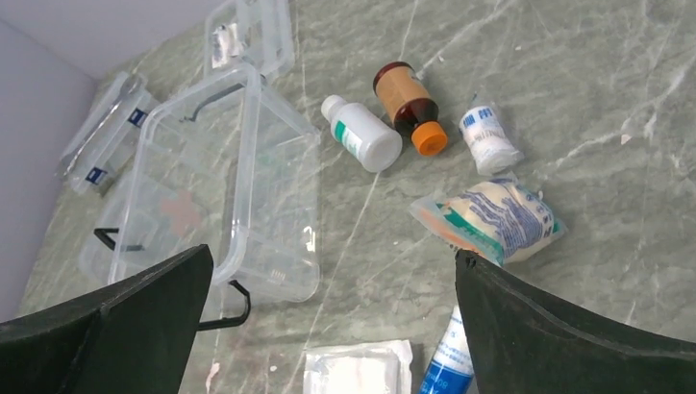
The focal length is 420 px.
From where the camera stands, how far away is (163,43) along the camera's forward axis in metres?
0.807

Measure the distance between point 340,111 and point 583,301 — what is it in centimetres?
27.0

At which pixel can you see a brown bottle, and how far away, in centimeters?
[407,104], 38.4 centimeters

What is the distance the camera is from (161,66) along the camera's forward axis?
2.533 ft

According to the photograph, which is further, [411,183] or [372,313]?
[411,183]

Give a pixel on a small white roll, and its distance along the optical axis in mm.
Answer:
(488, 137), 341 mm

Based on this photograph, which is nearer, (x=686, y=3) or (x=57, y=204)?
(x=686, y=3)

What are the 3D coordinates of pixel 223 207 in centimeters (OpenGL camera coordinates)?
(-15.9, -1.3, -53.2)

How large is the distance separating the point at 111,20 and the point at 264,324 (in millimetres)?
676

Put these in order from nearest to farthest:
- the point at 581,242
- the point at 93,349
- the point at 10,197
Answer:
the point at 93,349 → the point at 581,242 → the point at 10,197

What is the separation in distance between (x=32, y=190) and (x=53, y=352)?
2.992 ft

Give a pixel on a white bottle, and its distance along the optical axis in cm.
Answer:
(361,133), 39.9 cm

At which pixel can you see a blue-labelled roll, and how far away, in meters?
(439, 382), 0.292 meters

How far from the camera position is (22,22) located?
0.795m

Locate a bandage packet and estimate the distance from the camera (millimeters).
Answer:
(493, 220), 293 millimeters

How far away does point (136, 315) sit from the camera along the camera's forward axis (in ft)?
0.317

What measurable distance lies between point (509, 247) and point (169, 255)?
1.134 feet

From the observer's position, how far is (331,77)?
51.8 centimetres

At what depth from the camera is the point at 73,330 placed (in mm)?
76

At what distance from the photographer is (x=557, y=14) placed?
1.277ft

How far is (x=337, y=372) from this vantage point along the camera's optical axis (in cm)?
35.2

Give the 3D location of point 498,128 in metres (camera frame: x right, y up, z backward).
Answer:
(0.125, 0.057, -0.348)
